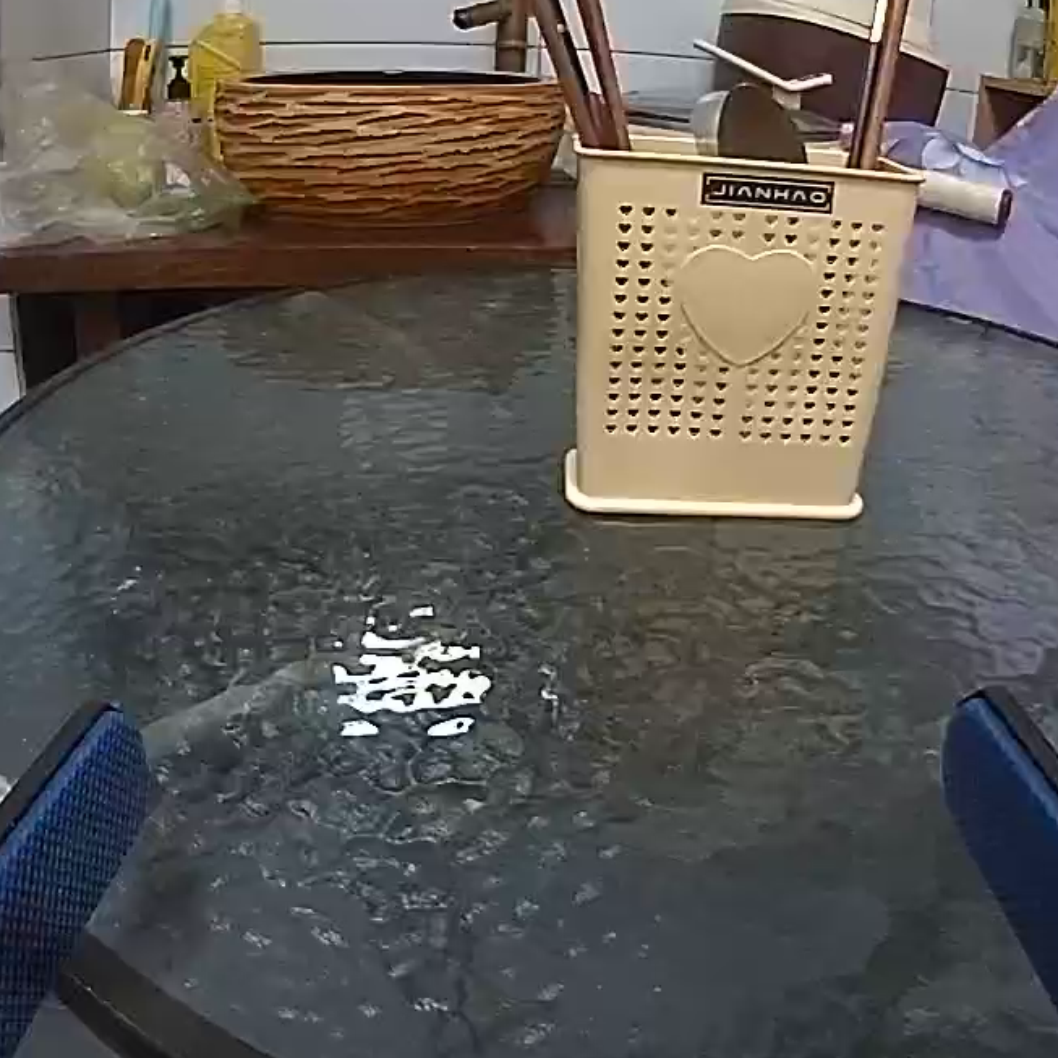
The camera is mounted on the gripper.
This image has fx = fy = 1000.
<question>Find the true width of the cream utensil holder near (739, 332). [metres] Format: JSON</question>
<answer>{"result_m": 0.130}</answer>
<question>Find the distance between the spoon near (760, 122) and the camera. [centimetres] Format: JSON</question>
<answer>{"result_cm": 40.1}</answer>
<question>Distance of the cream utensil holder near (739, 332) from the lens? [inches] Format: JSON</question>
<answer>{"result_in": 15.7}</answer>
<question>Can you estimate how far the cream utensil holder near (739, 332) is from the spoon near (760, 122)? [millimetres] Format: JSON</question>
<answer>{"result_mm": 91}</answer>
